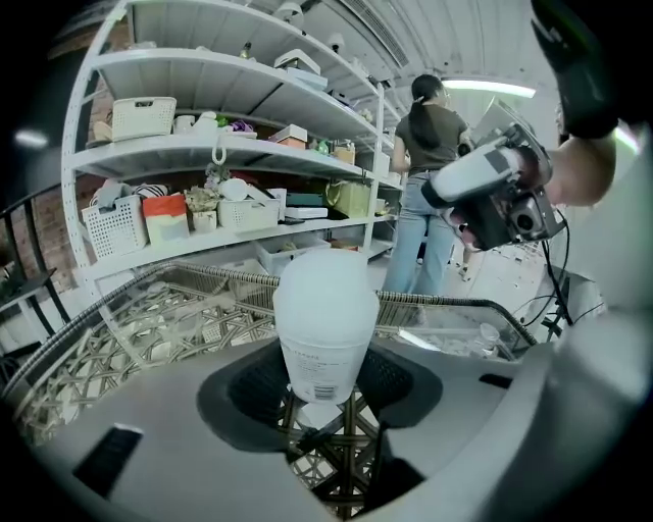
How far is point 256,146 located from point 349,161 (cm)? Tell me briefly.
It's about 72.9 cm.

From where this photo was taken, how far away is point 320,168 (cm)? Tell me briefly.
The depth is 105.9 cm.

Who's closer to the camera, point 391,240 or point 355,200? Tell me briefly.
Point 355,200 is nearer.

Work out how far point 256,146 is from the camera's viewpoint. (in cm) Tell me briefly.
Approximately 56.5 cm.

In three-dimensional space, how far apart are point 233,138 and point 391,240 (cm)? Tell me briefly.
243.1 cm or so.

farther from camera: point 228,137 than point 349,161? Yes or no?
no

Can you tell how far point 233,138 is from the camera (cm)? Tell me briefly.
Roughly 48.4 cm from the viewpoint.

